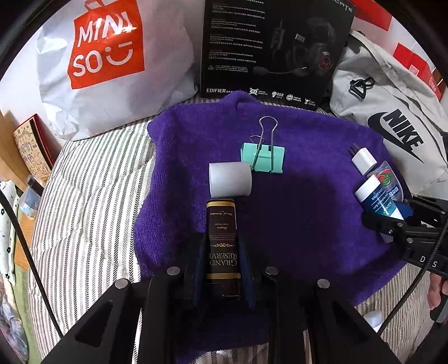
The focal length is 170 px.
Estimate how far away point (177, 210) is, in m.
0.117
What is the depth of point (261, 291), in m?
0.068
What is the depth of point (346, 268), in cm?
12.0
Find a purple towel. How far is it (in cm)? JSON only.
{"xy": [301, 216], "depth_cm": 14.4}
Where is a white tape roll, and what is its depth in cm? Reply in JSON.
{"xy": [231, 180], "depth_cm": 12.7}
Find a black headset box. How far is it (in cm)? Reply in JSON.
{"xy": [269, 65], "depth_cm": 18.5}
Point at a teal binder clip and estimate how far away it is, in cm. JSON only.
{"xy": [263, 158], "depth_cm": 15.7}
